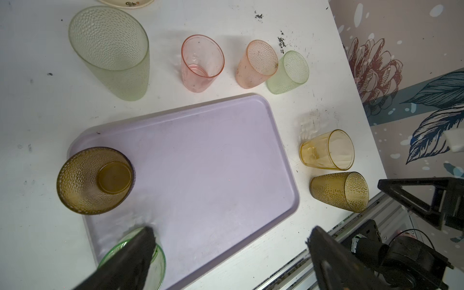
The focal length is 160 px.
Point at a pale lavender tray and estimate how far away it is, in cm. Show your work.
Location: (215, 190)
Edge pixels: (85, 221), (290, 169)
Size in pixels = √((290 - 85)² + (221 - 169)²) = 211 px
True size ≈ 39.1 cm
Depth = focal length × true size / size in pixels = 160 × 39.1 / 211 = 29.6 cm
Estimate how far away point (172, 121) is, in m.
0.311
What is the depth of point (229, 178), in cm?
33.5
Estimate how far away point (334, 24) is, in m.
0.576
